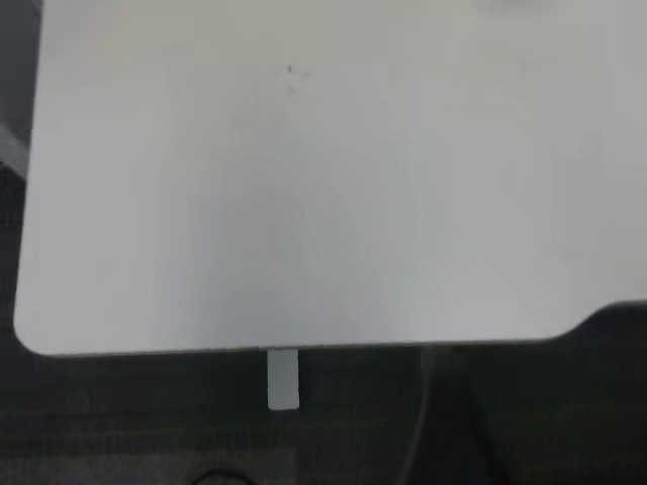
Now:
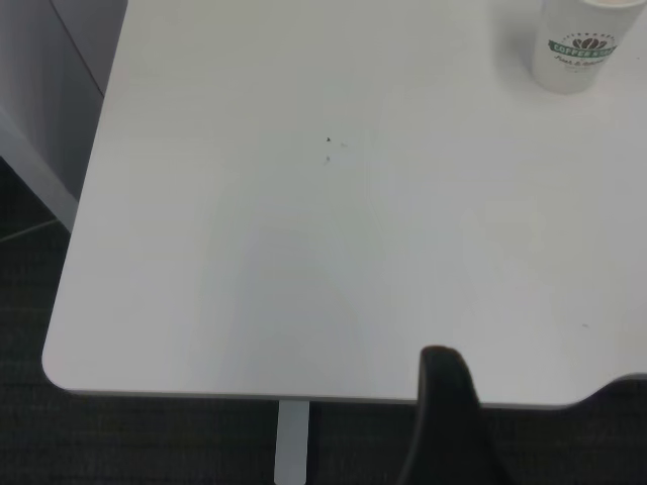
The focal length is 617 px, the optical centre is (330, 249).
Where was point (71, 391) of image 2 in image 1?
[49, 356]
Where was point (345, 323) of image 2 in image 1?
[325, 270]
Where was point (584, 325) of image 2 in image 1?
[569, 256]
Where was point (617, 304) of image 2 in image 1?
[602, 231]
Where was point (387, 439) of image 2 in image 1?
[378, 355]
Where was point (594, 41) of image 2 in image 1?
out of view
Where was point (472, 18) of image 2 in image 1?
out of view
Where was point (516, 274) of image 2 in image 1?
[498, 206]
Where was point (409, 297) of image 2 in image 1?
[390, 238]
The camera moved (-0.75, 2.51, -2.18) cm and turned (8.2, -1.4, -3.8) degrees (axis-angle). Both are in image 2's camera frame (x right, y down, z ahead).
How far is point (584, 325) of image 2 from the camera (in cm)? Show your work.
Same point in image 1: (569, 256)
Lens distortion: small
Without the rotation = (569, 256) rotated by (-8.2, 1.4, 3.8) degrees = (586, 362)
Parallax in y = 362 - 325 = 37 px
Pixels from centre = 362 - 249 = 113 px
Depth = (focal length · move down - pixels from centre · move ahead) / parallax = (617 · 2.51 - 113 · (-2.18)) / 37 = (1548.67 - (-246.34)) / 37 = 1795.01 / 37 = 48.5 cm
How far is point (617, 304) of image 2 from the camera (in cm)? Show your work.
Same point in image 1: (602, 231)
Lens distortion: small
Without the rotation = (602, 231) rotated by (-8.2, 1.4, 3.8) degrees = (620, 339)
Parallax in y = 339 - 304 = 35 px
Pixels from centre = 339 - 249 = 90 px
Depth = (focal length · move down - pixels from centre · move ahead) / parallax = (617 · 2.51 - 90 · (-2.18)) / 35 = (1548.67 - (-196.2)) / 35 = 1744.87 / 35 = 49.9 cm
